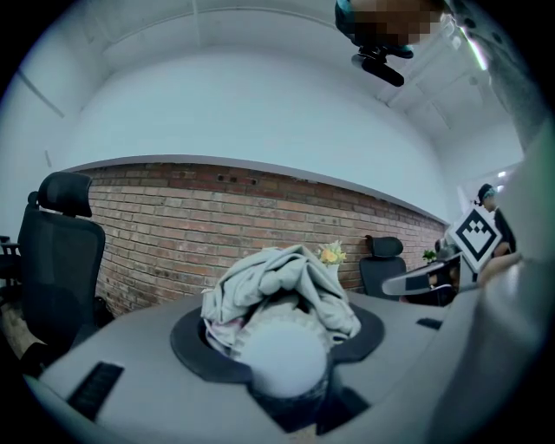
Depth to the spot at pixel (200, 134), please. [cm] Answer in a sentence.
The range from the camera to the spot at pixel (200, 134) is 58.1 centimeters.
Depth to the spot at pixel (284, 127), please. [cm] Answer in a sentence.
The range from the camera to the spot at pixel (284, 127) is 68.4 centimeters.
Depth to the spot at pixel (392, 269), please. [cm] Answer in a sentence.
The range from the camera to the spot at pixel (392, 269) is 72.5 centimeters.
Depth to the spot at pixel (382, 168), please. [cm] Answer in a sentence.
The range from the camera to the spot at pixel (382, 168) is 83.3 centimeters.
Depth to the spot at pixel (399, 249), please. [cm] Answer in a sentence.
The range from the camera to the spot at pixel (399, 249) is 75.7 centimeters.
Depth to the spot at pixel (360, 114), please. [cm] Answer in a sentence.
The range from the camera to the spot at pixel (360, 114) is 87.5 centimeters.
